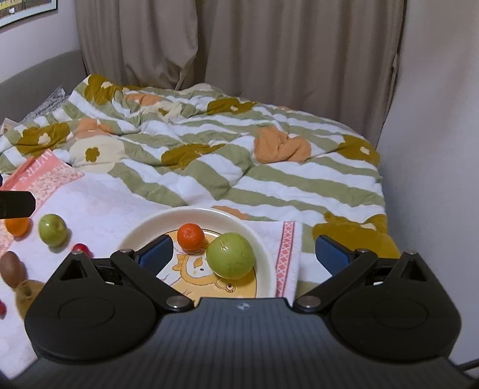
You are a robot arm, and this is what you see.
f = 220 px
> width of the large green apple, in cm?
5.4 cm.
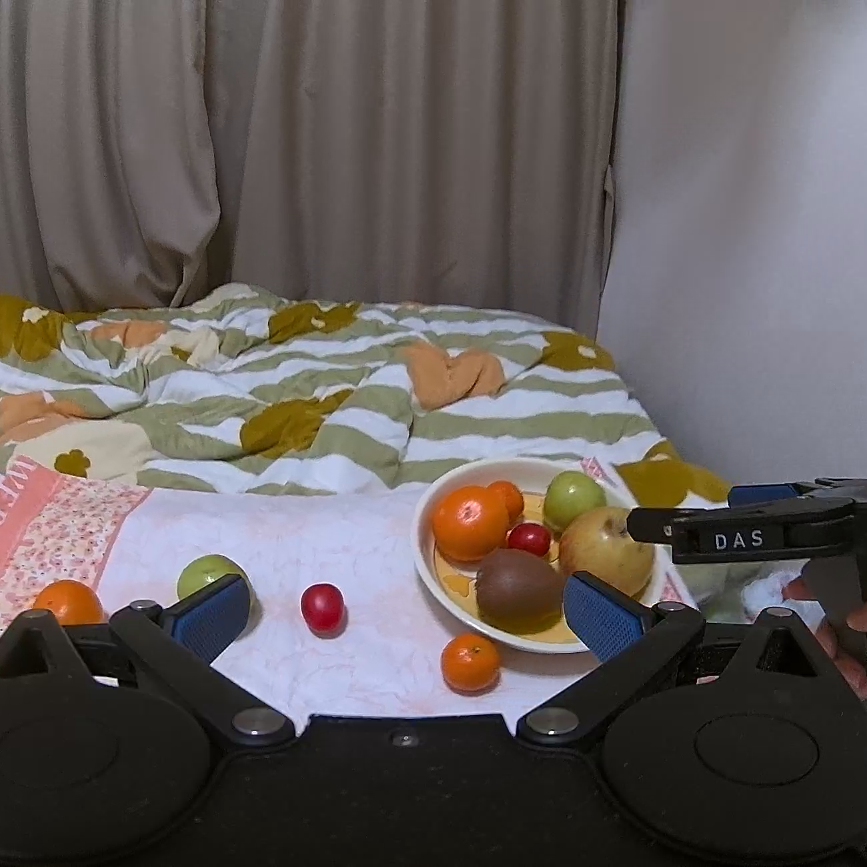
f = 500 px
> width of the red fruit, in cm?
3.0 cm.
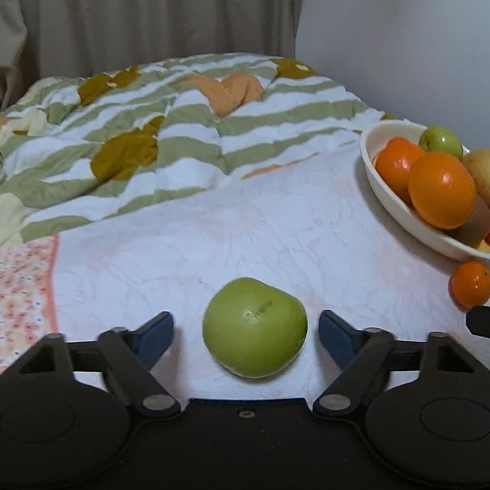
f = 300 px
> width of the green apple, in cm?
5.0 cm.
